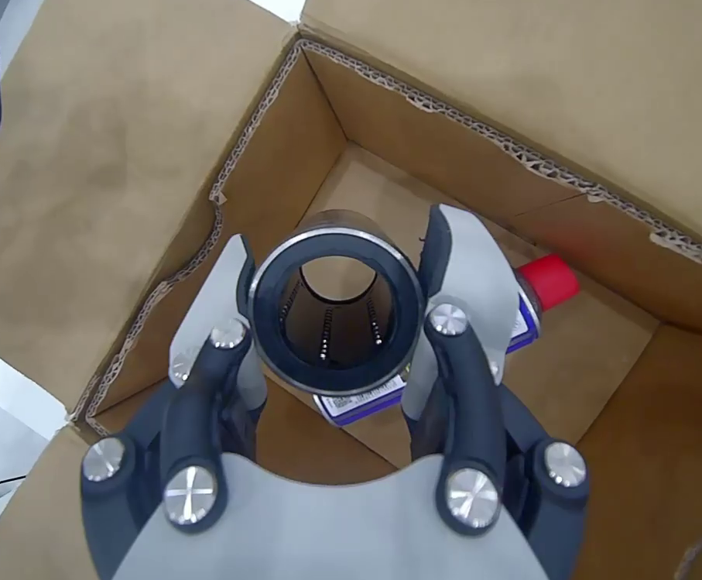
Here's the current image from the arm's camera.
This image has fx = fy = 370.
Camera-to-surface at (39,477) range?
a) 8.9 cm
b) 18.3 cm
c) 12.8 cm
b
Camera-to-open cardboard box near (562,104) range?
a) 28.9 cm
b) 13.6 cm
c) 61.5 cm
b
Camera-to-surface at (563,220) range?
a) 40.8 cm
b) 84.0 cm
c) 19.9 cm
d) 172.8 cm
c
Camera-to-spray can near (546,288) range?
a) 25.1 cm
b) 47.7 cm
a
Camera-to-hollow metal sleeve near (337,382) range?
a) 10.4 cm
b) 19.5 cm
a
